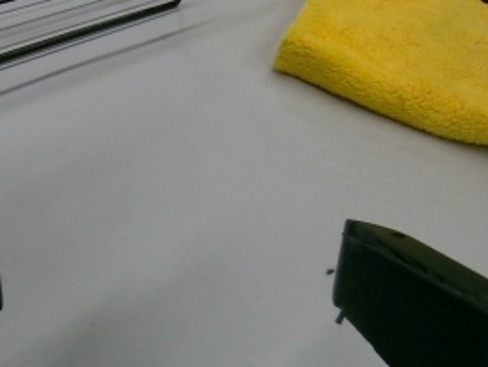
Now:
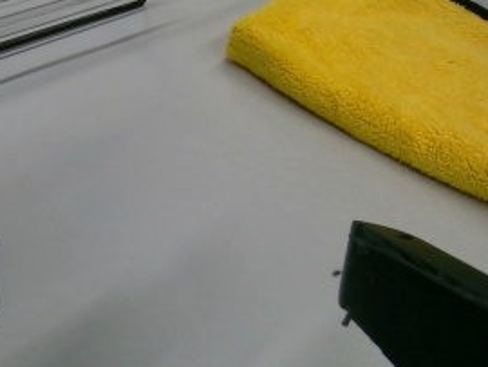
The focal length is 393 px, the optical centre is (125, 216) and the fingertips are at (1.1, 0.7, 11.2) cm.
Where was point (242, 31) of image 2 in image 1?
[294, 43]
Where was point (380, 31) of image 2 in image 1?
[408, 21]
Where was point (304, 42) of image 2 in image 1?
[348, 43]
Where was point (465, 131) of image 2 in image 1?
out of view
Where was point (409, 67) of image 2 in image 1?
[447, 54]
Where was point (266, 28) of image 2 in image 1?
[314, 36]
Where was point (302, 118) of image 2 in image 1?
[364, 118]
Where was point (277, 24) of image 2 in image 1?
[319, 29]
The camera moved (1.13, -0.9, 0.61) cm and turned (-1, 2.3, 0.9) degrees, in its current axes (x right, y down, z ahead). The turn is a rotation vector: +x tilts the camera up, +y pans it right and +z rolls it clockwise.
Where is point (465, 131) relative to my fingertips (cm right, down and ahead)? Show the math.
Same point in image 1: out of view, so can't triangulate
Depth by eye ≈ 18.5 cm
Right of the camera ≈ 16.2 cm
Down from the camera ≈ -4.1 cm
Offset = (right, down, depth) − fingertips = (16.2, -4.1, 18.5) − (1.1, 0.7, 11.2) = (15.1, -4.8, 7.3) cm
Would closing now pinch that exact spot? no
